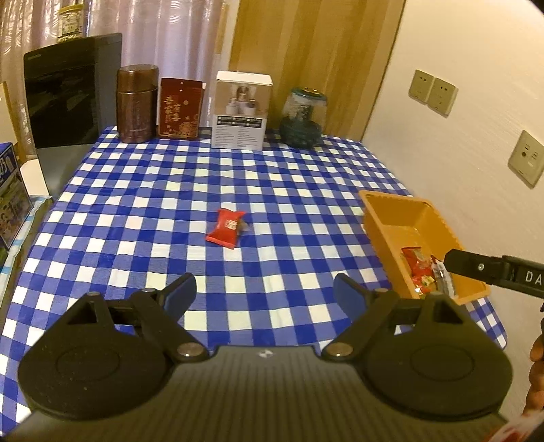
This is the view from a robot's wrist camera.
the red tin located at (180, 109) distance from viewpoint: 22.9 inches
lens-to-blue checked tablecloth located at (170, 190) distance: 18.7 inches
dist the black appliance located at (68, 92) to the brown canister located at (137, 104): 14.6 inches
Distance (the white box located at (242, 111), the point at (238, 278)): 16.3 inches
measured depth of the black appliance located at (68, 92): 22.9 inches
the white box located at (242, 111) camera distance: 23.0 inches
